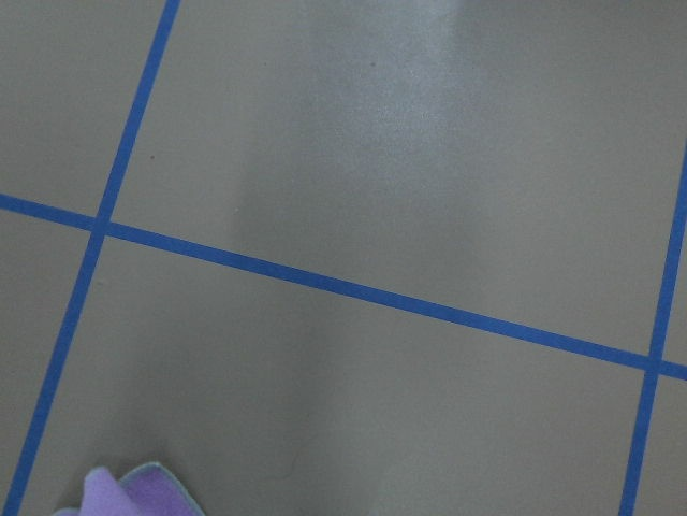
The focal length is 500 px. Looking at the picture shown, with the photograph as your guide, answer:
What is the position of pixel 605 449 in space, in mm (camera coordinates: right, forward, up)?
(178, 338, -132)

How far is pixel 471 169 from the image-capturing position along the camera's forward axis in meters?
0.36

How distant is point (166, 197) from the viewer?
13.72 inches

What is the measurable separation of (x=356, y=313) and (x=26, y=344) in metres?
0.23

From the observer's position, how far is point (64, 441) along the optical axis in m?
0.33

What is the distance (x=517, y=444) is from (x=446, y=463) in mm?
51

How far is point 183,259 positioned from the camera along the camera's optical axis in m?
0.34

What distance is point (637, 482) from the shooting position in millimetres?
336

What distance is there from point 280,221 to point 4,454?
0.783 ft

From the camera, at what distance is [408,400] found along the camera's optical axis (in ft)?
1.11

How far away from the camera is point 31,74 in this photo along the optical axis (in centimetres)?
35.5

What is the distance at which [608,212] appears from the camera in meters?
0.36

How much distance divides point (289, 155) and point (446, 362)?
18.2 cm

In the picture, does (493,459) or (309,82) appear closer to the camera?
(493,459)

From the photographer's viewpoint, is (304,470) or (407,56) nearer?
(304,470)

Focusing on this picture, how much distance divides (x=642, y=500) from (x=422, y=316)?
0.19 metres

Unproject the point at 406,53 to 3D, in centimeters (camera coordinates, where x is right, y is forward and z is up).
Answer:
(4.5, 36.4, 14.9)

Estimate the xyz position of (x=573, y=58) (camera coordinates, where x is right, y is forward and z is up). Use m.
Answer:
(0.170, 0.367, 0.147)

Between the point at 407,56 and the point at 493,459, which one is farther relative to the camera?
the point at 407,56

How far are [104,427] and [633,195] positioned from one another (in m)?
0.40

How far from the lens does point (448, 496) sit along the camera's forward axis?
0.33 meters
